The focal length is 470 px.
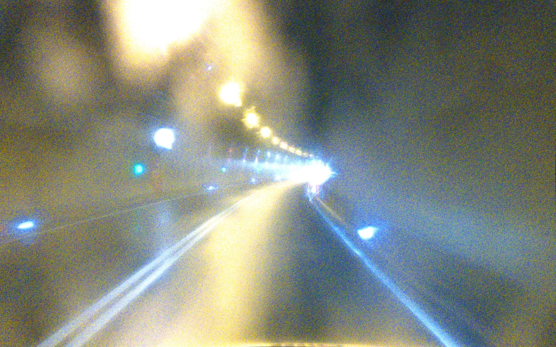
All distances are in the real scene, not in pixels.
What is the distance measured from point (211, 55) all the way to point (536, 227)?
11.8 m

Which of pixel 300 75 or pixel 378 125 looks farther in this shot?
pixel 300 75

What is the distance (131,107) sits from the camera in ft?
68.4

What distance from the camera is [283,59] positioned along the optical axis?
15793 mm

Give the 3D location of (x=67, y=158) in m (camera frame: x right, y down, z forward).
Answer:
(-7.34, -0.39, 15.91)

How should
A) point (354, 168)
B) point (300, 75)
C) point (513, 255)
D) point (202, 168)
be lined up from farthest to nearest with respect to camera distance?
point (202, 168) → point (354, 168) → point (300, 75) → point (513, 255)

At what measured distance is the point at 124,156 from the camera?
21.1m

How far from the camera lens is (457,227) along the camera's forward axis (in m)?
8.47

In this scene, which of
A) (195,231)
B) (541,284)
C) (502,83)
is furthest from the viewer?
(195,231)

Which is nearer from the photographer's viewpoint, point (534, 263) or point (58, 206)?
point (534, 263)

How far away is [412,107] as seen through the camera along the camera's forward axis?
1143 cm

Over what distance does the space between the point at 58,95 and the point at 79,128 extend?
216cm

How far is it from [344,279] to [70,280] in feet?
12.2

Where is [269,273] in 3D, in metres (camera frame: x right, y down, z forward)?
(-0.21, 1.51, 7.22)

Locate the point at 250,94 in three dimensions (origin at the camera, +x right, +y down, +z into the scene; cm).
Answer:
(-160, -360, 2316)

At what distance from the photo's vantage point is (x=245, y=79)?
19.2 metres

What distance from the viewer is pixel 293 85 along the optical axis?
67.6 ft

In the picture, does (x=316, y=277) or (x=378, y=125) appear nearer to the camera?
(x=316, y=277)

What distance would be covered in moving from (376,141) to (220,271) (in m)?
10.5

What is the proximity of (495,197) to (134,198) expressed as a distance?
17439 millimetres

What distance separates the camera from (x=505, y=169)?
6.91 metres

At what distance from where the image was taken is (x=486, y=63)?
7308 mm

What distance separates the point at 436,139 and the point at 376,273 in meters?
3.89
